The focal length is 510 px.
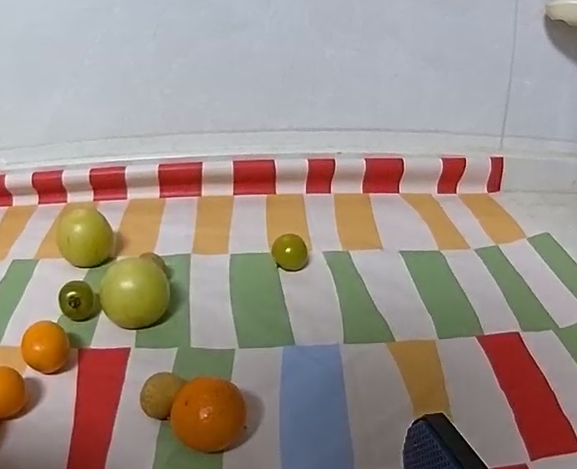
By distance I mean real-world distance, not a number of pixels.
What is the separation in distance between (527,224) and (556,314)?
0.13 meters

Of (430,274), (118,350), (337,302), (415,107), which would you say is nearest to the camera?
(118,350)

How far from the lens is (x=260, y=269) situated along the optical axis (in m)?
0.41

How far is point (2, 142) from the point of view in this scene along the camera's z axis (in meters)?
0.49

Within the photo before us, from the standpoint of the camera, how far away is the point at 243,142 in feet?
1.72

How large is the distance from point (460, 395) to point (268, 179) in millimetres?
300

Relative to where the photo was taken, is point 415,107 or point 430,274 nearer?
point 430,274

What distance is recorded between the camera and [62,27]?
44.1 cm

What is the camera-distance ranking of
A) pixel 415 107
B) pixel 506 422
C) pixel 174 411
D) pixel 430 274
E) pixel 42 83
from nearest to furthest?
pixel 174 411
pixel 506 422
pixel 430 274
pixel 42 83
pixel 415 107

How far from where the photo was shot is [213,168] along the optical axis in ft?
1.67

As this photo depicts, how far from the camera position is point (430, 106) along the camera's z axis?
52.8 cm

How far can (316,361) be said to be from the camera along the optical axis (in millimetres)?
326

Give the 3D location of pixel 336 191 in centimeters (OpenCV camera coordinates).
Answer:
(5.1, -4.5, 53.8)

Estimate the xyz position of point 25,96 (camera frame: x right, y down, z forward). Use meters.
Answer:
(-0.266, -0.148, 0.469)

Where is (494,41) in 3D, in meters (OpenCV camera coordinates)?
(0.229, -0.206, 0.498)

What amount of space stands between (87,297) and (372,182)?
0.32 metres

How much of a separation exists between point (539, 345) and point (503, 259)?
0.11 metres

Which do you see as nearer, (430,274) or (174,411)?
(174,411)

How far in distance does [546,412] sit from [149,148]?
17.15 inches

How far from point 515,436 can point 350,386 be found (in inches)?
4.34

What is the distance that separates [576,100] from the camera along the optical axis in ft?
1.77

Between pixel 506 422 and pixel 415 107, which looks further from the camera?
pixel 415 107

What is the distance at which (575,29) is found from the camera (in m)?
0.49
